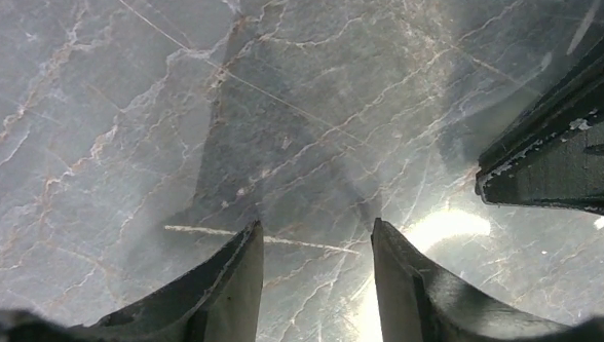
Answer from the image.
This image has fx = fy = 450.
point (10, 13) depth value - 11.6 centimeters
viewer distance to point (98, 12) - 11.8 centimeters
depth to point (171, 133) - 13.4 centimeters
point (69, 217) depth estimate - 14.3 centimeters
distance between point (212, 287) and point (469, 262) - 11.5 centimeters
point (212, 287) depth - 9.2 centimeters
